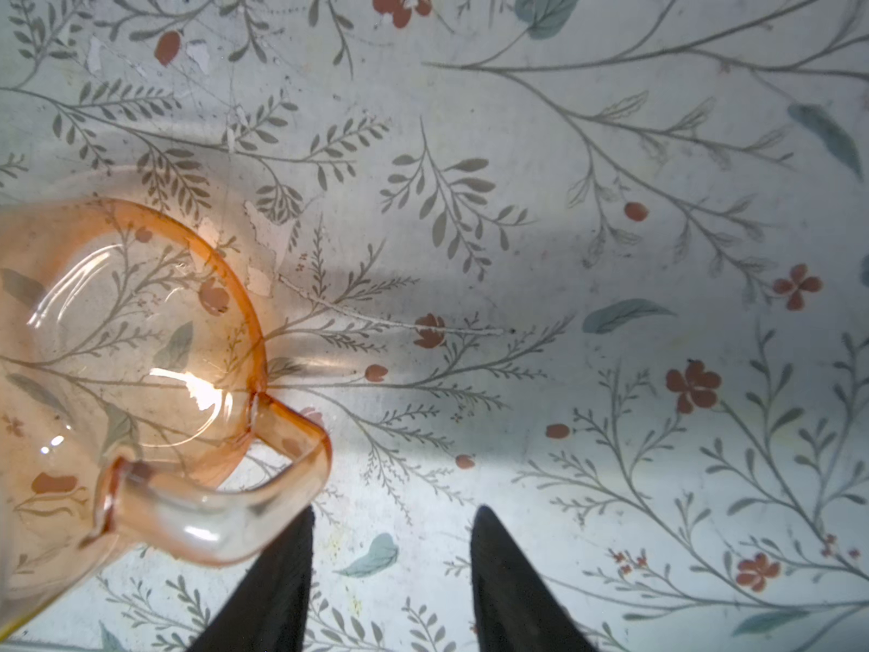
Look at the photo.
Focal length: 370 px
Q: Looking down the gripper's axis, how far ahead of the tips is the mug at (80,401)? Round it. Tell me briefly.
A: To be level with the mug at (80,401), the gripper must still advance 2 inches.
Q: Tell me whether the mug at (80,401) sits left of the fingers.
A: Yes
